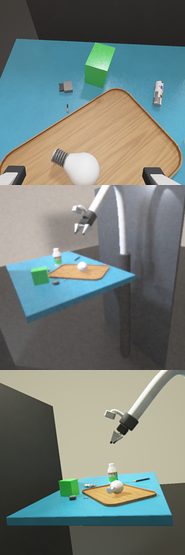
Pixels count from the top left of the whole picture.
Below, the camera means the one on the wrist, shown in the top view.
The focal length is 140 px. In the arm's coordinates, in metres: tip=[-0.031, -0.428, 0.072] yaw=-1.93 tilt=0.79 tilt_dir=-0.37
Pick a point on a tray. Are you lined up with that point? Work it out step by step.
Tray: at (103, 137)
Where the gripper would land if it went straight down: (82, 170)
Offset right in the picture ~ 0.041 m
Offset up in the picture ~ 0.060 m
Picture right, in the arm's axes = (cos(yaw), sin(yaw)) = (cos(-1.93), sin(-1.93)) = (-0.352, -0.936)
Picture up, in the arm's axes = (-sin(yaw), cos(yaw)) = (0.936, -0.352)
Move = offset right * picture right + offset up * picture up = 0.041 * (-0.352, -0.936) + 0.060 * (0.936, -0.352) = (0.042, -0.059) m
Goal = tip + move = (-0.031, -0.428) + (0.042, -0.059) = (0.011, -0.487) m
Length of the move = sqrt(0.042**2 + (-0.059)**2) = 0.072 m
Lined up (within 0.02 m)? 0.072 >= 0.02, so no
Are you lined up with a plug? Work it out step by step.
Plug: at (66, 87)
Where the gripper would land if it went straight down: (82, 170)
Offset right in the picture ~ -0.043 m
Offset up in the picture ~ 0.172 m
Picture right, in the arm's axes = (cos(yaw), sin(yaw)) = (cos(-1.93), sin(-1.93)) = (-0.352, -0.936)
Picture up, in the arm's axes = (-sin(yaw), cos(yaw)) = (0.936, -0.352)
Move = offset right * picture right + offset up * picture up = -0.043 * (-0.352, -0.936) + 0.172 * (0.936, -0.352) = (0.176, -0.020) m
Goal = tip + move = (-0.031, -0.428) + (0.176, -0.020) = (0.145, -0.448) m
Length of the move = sqrt(0.176**2 + (-0.020)**2) = 0.177 m
Lined up (within 0.02 m)? 0.177 >= 0.02, so no
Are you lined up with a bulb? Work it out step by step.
Bulb: at (78, 166)
Where the gripper would land if it went straight down: (82, 170)
Offset right in the picture ~ -0.007 m
Offset up in the picture ~ 0.005 m
Picture right, in the arm's axes = (cos(yaw), sin(yaw)) = (cos(-1.93), sin(-1.93)) = (-0.352, -0.936)
Picture up, in the arm's axes = (-sin(yaw), cos(yaw)) = (0.936, -0.352)
Move = offset right * picture right + offset up * picture up = -0.007 * (-0.352, -0.936) + 0.005 * (0.936, -0.352) = (0.007, 0.005) m
Goal = tip + move = (-0.031, -0.428) + (0.007, 0.005) = (-0.024, -0.423) m
Length of the move = sqrt(0.007**2 + 0.005**2) = 0.009 m
Lined up (within 0.02 m)? 0.009 < 0.02, so yes
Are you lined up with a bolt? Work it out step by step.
Bolt: at (67, 108)
Where the gripper would land if it went straight down: (82, 170)
Offset right in the picture ~ -0.037 m
Offset up in the picture ~ 0.123 m
Picture right, in the arm's axes = (cos(yaw), sin(yaw)) = (cos(-1.93), sin(-1.93)) = (-0.352, -0.936)
Picture up, in the arm's axes = (-sin(yaw), cos(yaw)) = (0.936, -0.352)
Move = offset right * picture right + offset up * picture up = -0.037 * (-0.352, -0.936) + 0.123 * (0.936, -0.352) = (0.128, -0.009) m
Goal = tip + move = (-0.031, -0.428) + (0.128, -0.009) = (0.097, -0.437) m
Length of the move = sqrt(0.128**2 + (-0.009)**2) = 0.128 m
Lined up (within 0.02 m)? 0.128 >= 0.02, so no
